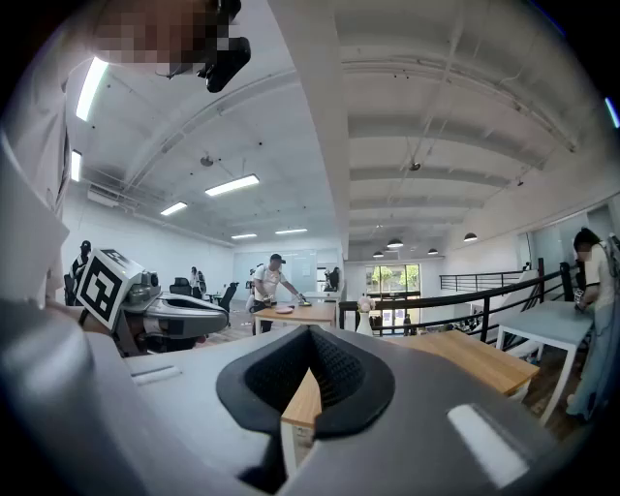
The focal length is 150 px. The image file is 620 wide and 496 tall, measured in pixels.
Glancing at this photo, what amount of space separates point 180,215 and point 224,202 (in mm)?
1895

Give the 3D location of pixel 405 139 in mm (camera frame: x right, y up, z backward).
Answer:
(1904, 2241, -2216)

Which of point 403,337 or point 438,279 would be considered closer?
point 403,337

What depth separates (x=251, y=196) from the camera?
14.102 ft

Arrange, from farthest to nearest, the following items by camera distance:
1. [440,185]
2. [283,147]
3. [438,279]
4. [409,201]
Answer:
[438,279]
[409,201]
[440,185]
[283,147]

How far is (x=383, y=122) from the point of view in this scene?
74.39 inches

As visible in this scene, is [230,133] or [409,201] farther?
[409,201]

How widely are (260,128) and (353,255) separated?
639.8 centimetres

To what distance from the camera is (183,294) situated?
2.298 meters

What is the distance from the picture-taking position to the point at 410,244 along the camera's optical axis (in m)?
6.451

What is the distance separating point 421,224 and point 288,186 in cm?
562.0

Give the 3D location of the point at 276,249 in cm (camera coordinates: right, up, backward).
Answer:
(-151.3, 9.6, -646.3)

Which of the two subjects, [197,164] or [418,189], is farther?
[418,189]

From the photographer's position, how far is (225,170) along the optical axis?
298.1 centimetres

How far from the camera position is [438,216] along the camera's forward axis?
16.821ft

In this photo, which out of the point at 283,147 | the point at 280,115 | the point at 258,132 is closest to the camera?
the point at 280,115

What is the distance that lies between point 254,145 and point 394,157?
3064mm

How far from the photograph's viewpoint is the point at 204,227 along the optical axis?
5.304 m

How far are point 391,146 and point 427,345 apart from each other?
11.301 feet

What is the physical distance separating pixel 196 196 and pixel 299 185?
335.9 cm

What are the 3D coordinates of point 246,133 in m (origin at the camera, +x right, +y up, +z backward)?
(-1.156, 2.149, -2.112)

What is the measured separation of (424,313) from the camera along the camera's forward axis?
653.7 centimetres

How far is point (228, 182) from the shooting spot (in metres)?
2.274
